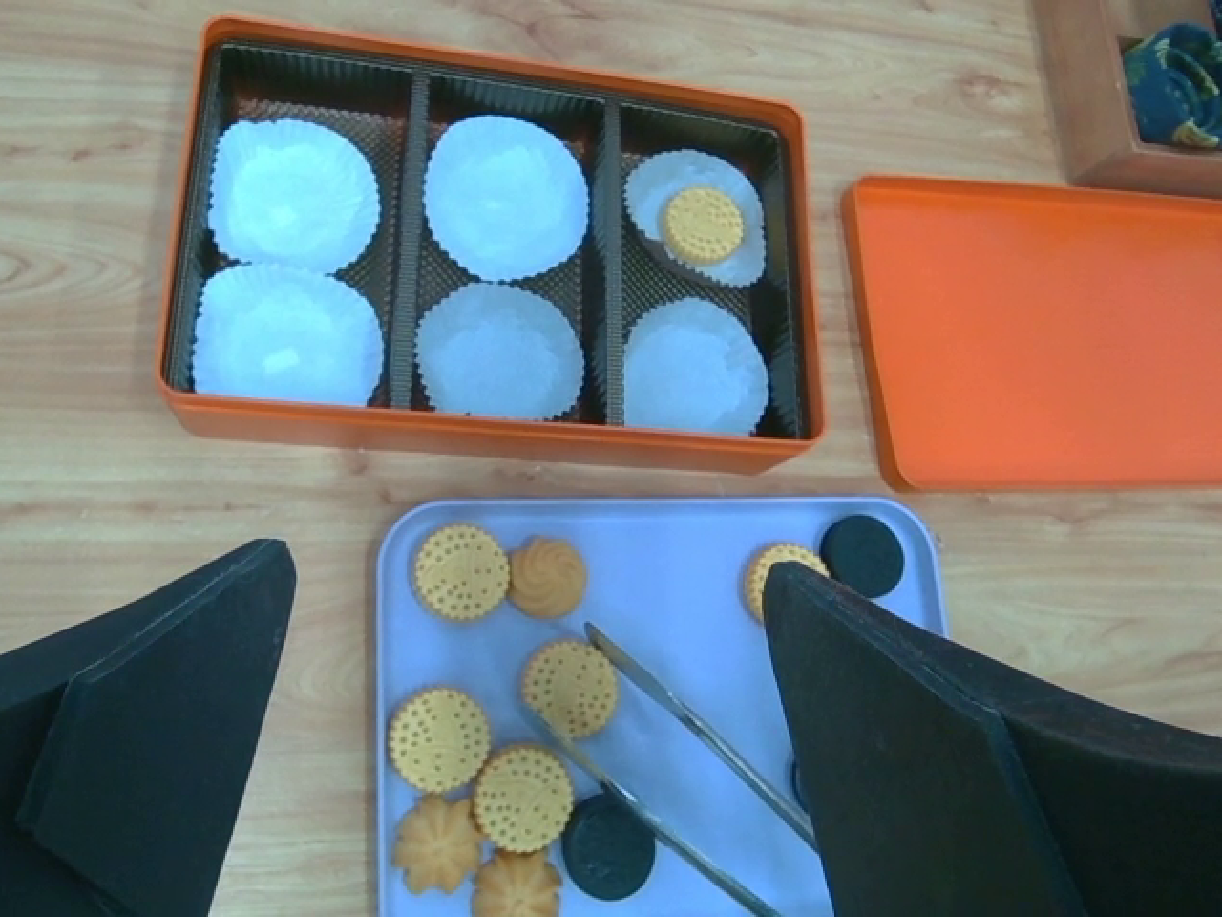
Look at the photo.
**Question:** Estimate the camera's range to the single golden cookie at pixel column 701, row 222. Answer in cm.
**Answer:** Close to 46.0 cm.

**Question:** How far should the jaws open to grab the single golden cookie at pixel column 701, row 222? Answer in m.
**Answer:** I'd say 0.046 m.

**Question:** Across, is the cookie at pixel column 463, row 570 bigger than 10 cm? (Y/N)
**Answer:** N

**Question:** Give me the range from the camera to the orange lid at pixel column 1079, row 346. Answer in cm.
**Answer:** Roughly 52.9 cm from the viewpoint.

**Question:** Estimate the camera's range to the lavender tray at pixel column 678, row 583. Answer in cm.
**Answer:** Approximately 43.5 cm.

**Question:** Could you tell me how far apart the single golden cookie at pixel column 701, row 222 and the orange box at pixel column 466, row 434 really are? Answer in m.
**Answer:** About 0.187 m, straight-line.

